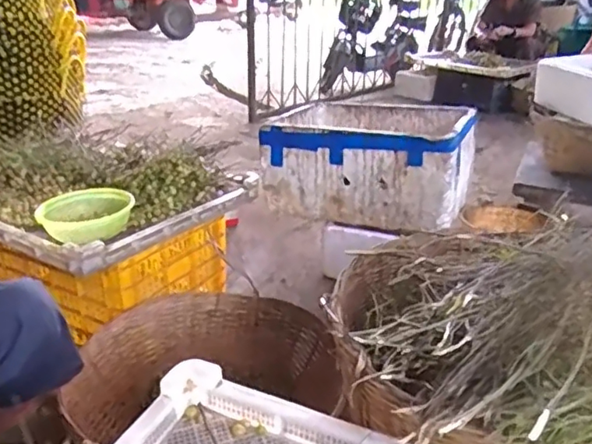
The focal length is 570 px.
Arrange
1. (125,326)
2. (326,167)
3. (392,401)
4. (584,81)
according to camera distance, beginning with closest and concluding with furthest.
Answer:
1. (392,401)
2. (125,326)
3. (326,167)
4. (584,81)

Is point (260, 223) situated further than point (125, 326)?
Yes

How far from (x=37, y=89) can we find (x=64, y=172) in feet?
2.13

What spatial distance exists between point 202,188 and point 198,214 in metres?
0.12

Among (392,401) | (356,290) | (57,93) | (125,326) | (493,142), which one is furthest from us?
(493,142)

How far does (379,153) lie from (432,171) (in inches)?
5.50

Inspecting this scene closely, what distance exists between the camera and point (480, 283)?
0.69 metres

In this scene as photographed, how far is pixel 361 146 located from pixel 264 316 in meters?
0.52

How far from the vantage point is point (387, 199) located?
1477 millimetres

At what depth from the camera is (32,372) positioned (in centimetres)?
85.8

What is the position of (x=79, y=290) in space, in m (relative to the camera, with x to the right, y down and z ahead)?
(-0.479, 0.152, 1.264)

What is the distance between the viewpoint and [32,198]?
55.10 inches

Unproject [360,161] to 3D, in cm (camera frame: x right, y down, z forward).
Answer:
(16.4, -15.4, 146.0)

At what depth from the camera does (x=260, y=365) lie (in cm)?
123.8

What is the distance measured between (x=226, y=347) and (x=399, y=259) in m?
0.47

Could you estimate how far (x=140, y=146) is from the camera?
4.795 feet

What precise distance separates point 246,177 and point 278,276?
1.218 feet

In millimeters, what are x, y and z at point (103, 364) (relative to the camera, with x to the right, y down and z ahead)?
(-380, 282, 1133)

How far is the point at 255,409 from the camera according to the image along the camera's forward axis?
710 mm

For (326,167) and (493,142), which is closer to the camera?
(326,167)

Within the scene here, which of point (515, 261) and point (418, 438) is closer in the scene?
point (418, 438)

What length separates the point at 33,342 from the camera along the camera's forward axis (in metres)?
0.81

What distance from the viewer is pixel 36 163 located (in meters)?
1.39
